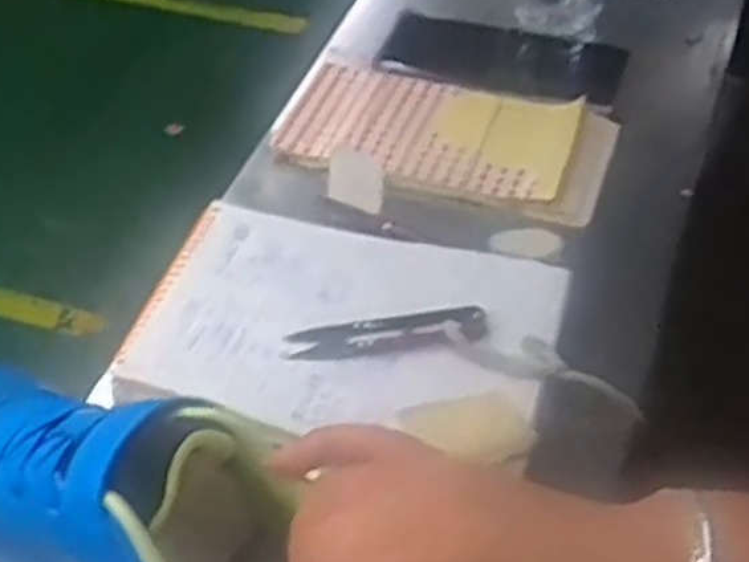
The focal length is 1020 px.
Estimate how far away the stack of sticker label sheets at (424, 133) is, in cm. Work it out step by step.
Opposite edges: (293, 100), (607, 171)
True span ≈ 20.4 cm
Span in the image = sqrt((607 - 293)^2 + (171 - 100)^2) = 322 px
Depth = focal length * true span / span in the image = 1020 * 20.4 / 322 = 64.6 cm
